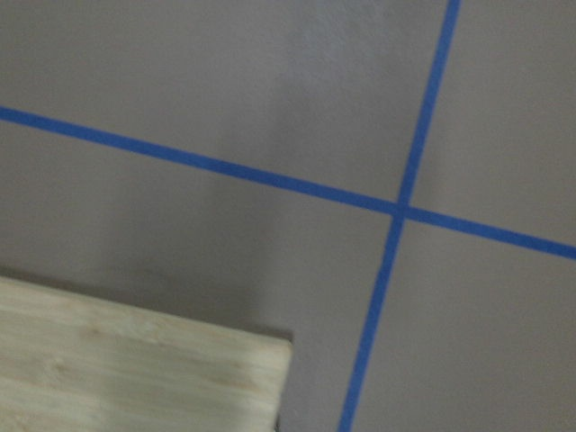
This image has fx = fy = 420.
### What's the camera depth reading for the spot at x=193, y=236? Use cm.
31.7 cm.

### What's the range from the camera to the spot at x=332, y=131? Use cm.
32.4 cm.

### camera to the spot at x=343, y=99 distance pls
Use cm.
32.5 cm.

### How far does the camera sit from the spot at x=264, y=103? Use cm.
32.3 cm.

